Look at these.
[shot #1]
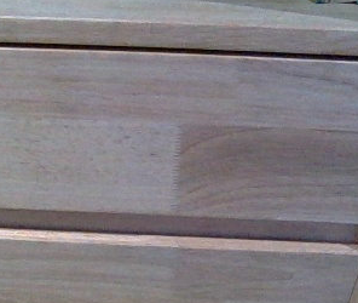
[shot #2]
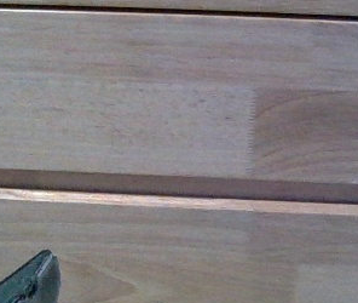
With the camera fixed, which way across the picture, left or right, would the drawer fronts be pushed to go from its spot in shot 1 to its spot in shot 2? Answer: right
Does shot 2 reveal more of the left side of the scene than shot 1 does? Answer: yes
